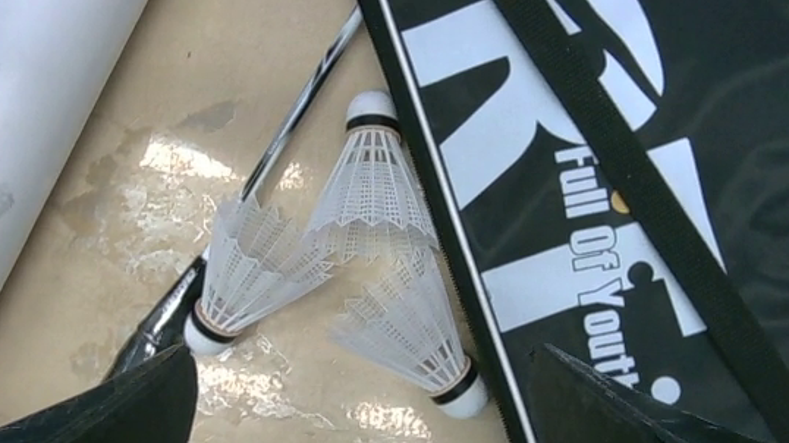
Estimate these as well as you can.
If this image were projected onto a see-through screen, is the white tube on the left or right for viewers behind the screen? right
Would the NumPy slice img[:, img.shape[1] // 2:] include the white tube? no
